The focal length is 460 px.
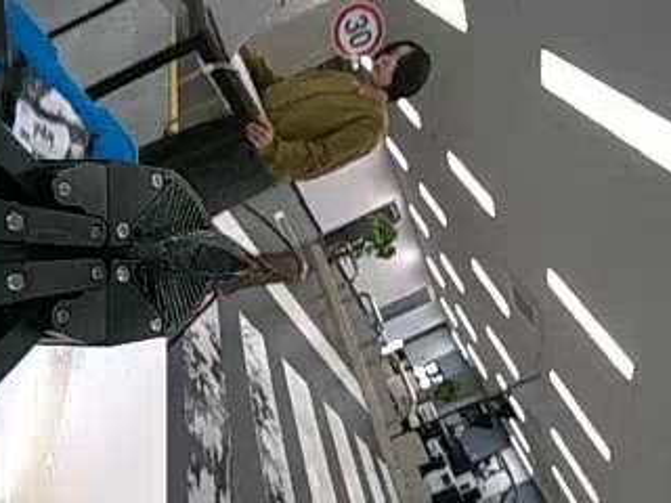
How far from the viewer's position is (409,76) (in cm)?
168.4

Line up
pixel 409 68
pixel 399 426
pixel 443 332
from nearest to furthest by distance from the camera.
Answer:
pixel 409 68 < pixel 399 426 < pixel 443 332

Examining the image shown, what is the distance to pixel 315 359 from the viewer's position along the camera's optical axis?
5.14m

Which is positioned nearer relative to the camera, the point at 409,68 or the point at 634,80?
the point at 409,68

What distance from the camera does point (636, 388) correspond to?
3.96 m

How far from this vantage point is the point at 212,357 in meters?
2.67

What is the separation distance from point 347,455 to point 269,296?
171.7 cm

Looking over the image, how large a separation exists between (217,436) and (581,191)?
121.77 inches

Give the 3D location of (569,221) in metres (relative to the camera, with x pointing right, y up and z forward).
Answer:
(2.023, 0.263, 3.839)

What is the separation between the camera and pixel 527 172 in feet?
13.76

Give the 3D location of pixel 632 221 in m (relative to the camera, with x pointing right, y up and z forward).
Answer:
(2.010, 0.206, 2.979)

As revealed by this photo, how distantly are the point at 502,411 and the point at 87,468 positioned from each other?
6.94m

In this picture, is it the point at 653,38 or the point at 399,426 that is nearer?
the point at 653,38

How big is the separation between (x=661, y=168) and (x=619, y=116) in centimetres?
38.7

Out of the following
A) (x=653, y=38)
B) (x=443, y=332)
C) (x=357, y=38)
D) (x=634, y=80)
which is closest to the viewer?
(x=653, y=38)

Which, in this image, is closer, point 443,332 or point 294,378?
point 294,378

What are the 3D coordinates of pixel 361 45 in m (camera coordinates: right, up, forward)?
(0.223, 1.742, 3.810)

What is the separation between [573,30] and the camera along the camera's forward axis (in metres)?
2.75

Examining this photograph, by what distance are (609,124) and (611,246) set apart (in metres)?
1.11

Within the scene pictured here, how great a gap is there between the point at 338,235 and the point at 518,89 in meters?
5.25

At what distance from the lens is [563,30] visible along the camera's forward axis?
2.85 metres

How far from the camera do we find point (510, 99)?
3.86 m

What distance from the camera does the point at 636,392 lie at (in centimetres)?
399.2
